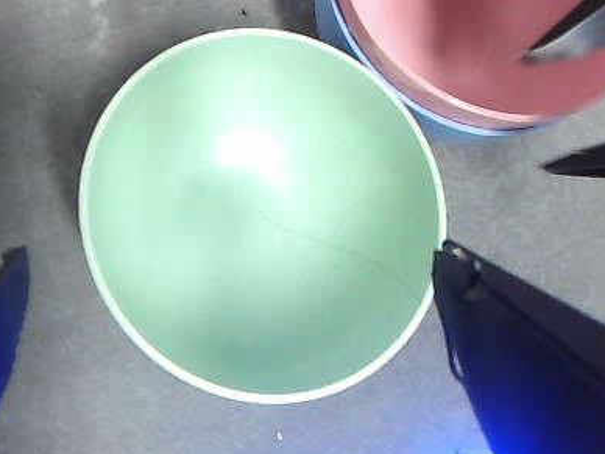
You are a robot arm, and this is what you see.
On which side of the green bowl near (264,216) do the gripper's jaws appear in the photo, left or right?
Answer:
Left
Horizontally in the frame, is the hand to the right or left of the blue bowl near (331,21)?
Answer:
Left
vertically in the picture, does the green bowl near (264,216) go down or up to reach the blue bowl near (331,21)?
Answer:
Up
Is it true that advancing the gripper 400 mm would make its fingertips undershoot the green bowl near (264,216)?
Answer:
Nope
